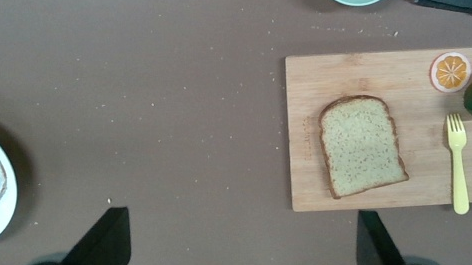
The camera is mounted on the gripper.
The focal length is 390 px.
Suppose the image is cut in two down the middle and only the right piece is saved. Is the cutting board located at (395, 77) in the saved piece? Yes
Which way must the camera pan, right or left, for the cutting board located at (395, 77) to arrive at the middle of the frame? Right
